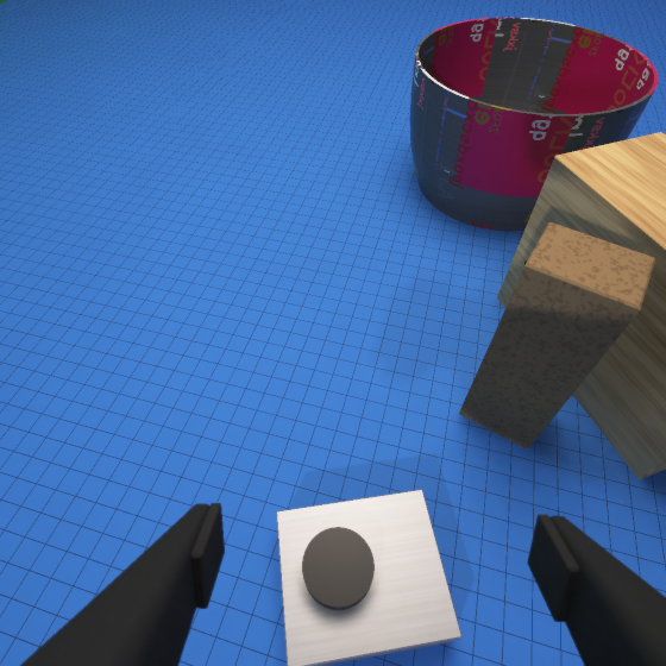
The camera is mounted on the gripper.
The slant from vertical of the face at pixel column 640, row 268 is 90 deg.
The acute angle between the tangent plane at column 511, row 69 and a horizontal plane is 86 deg.
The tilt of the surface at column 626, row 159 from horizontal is 0 deg.
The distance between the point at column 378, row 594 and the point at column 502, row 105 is 38.2cm.
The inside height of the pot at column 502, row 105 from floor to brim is 8.7cm.
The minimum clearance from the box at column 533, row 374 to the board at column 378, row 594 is 5.3cm.
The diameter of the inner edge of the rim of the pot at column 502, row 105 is 14.6cm.
